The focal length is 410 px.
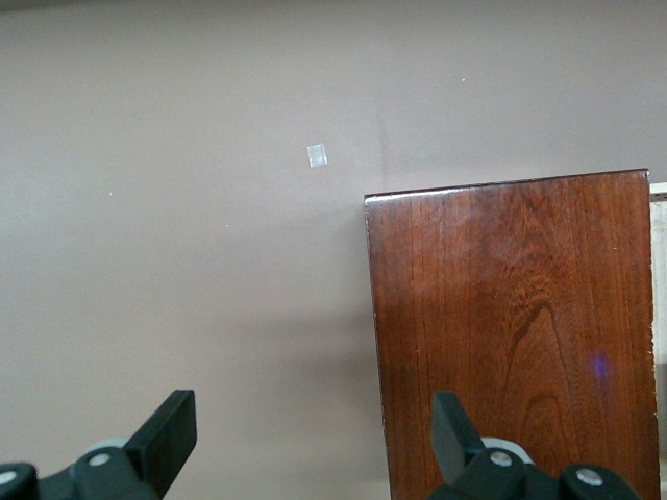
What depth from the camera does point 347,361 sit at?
23.69 inches

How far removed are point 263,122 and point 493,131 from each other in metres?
0.326

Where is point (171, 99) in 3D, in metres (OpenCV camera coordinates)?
(-0.240, -0.226, 0.584)

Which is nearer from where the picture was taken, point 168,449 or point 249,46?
point 168,449

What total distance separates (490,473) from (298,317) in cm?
51.2

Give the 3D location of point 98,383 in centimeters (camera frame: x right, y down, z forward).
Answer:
(-37.4, 20.3, 62.8)

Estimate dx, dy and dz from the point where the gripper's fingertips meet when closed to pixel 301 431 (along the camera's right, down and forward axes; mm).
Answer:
(-43, 209, 451)

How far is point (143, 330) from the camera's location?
0.616 meters

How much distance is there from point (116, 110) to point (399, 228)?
0.478m

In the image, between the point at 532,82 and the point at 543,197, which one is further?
the point at 532,82

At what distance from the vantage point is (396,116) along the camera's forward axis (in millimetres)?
569

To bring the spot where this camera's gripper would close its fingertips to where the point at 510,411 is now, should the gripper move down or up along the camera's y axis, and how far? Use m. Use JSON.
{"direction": "down", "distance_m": 0.089}

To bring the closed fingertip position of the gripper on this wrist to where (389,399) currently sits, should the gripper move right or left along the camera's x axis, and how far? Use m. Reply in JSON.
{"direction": "right", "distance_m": 0.061}

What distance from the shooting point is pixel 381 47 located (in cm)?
56.2

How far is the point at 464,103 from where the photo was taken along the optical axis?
56.2 cm

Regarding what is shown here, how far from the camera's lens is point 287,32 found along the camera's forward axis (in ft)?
1.859

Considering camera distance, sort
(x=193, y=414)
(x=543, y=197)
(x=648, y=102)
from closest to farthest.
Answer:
1. (x=193, y=414)
2. (x=543, y=197)
3. (x=648, y=102)

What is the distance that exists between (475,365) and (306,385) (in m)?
0.302

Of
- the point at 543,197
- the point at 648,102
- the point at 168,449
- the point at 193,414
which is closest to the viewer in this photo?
the point at 168,449

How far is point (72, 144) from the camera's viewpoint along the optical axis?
59.8cm

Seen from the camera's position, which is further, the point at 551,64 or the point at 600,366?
the point at 551,64

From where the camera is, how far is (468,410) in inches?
15.20

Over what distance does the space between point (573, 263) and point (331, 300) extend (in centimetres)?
32.5

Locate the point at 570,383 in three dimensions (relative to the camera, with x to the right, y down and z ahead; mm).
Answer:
(221, 122, 379)

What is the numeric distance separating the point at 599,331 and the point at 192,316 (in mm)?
521

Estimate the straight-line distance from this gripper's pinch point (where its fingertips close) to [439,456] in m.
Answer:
0.053

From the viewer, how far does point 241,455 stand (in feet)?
2.048
